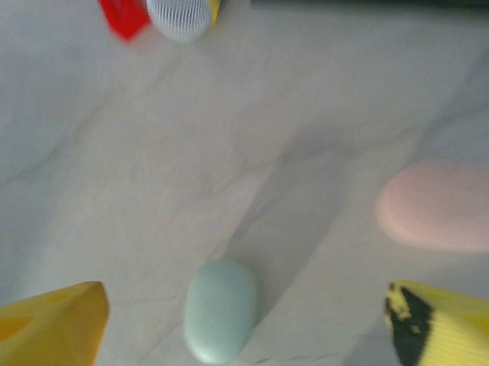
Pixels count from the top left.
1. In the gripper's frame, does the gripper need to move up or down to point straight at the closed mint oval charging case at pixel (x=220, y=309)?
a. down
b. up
a
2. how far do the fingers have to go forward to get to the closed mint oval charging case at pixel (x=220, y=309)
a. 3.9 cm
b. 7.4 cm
b
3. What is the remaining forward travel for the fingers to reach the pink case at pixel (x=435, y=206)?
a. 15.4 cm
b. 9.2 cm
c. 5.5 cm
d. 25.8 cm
c
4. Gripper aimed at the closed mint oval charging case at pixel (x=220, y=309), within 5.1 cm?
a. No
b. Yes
a
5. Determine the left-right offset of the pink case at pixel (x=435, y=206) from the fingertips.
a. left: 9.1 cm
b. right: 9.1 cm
b
